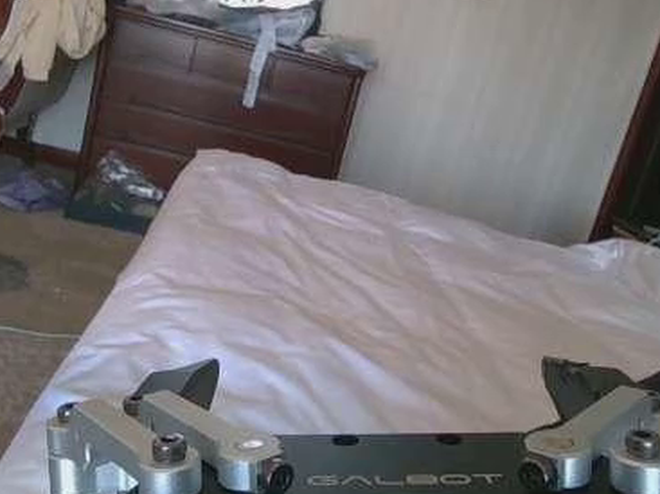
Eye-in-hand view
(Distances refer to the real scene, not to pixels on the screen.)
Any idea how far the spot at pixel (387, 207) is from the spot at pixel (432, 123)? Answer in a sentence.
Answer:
Taking depth into account, the spot at pixel (387, 207) and the spot at pixel (432, 123) are 218 centimetres apart.
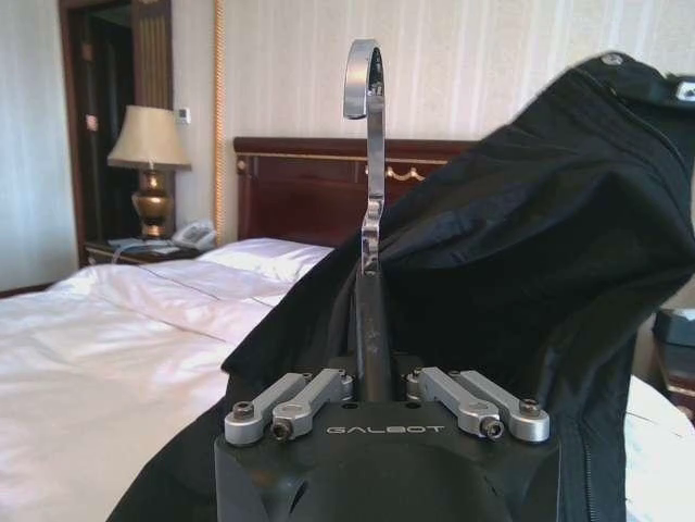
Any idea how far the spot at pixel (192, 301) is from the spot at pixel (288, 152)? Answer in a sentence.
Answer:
Taking depth into account, the spot at pixel (192, 301) and the spot at pixel (288, 152) are 113 centimetres apart.
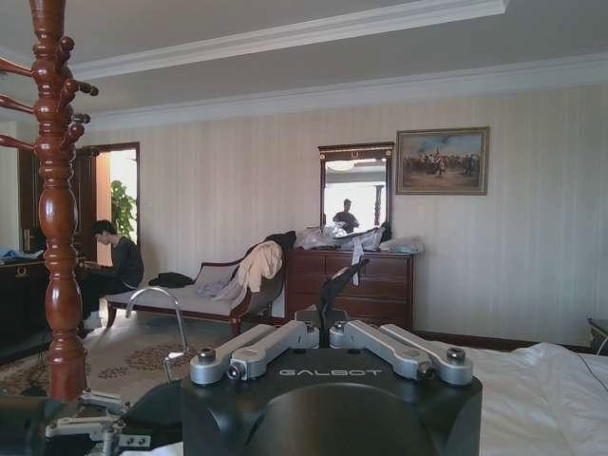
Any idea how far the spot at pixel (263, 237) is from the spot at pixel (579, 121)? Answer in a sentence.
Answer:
Taking depth into account, the spot at pixel (263, 237) and the spot at pixel (579, 121) are 311 centimetres apart.
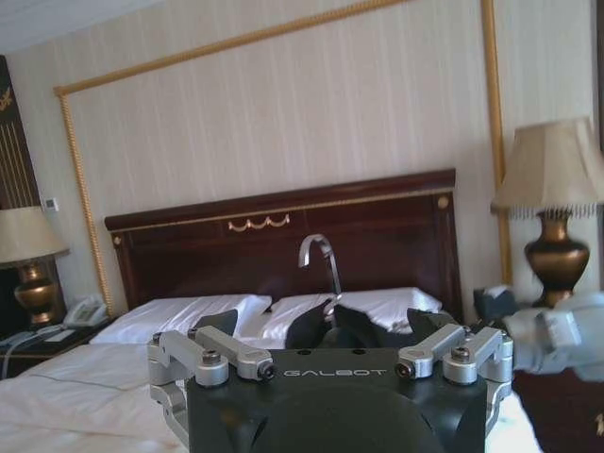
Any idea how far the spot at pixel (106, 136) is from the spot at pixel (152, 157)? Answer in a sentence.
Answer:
Taking depth into account, the spot at pixel (106, 136) and the spot at pixel (152, 157) are 34 centimetres apart.
